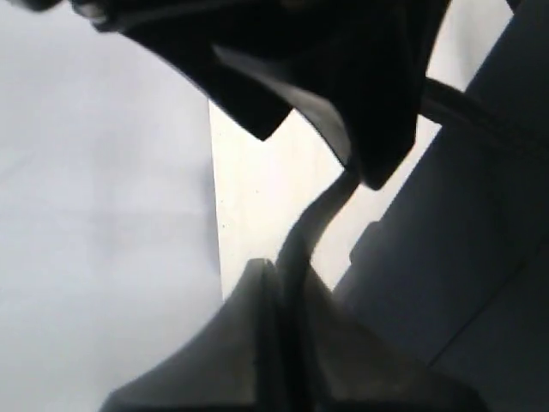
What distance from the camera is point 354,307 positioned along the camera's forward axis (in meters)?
0.198

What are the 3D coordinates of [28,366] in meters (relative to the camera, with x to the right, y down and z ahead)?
(-0.191, 0.141, 0.334)

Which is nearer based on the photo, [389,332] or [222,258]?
[389,332]

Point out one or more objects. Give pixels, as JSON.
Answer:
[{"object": "case", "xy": [480, 258]}, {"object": "black cord", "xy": [322, 207]}]

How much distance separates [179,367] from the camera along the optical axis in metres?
0.062

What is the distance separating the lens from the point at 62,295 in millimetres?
358

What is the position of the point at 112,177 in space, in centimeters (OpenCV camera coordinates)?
(-15.2, -0.9, 40.4)

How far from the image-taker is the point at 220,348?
0.068 metres

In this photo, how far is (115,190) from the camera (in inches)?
15.85

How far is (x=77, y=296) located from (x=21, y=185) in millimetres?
104

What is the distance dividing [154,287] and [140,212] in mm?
75

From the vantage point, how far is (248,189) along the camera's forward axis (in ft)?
1.272

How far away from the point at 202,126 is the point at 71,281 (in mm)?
203

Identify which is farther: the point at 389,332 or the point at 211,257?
the point at 211,257

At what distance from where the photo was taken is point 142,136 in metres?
0.431

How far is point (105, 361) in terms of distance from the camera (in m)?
0.371

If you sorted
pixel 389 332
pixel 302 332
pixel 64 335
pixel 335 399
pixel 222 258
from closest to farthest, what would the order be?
pixel 335 399
pixel 302 332
pixel 389 332
pixel 64 335
pixel 222 258

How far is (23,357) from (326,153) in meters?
0.284
